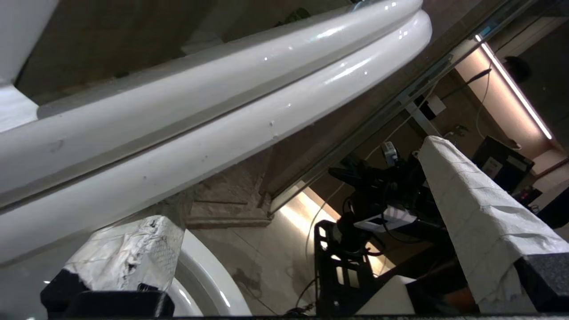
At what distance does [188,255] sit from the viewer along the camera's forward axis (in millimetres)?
449

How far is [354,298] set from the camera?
25.01 inches

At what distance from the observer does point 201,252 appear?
1.548ft

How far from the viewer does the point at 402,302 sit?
38.5 centimetres

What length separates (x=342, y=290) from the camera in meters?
0.65

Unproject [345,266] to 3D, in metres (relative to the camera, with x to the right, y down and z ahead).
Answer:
(0.149, 0.245, 0.707)

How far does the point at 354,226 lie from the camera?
27.28 inches

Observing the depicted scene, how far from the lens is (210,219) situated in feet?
3.74

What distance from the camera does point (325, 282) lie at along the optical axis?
652 mm

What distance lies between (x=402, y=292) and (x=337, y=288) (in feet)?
0.92

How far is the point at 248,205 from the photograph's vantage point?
1.37m

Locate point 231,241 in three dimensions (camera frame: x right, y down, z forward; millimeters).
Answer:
(-220, 309, 1187)

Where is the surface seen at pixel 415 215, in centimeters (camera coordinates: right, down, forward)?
(30.5, 11.5, 67.2)

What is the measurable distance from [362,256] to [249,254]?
60.1 cm
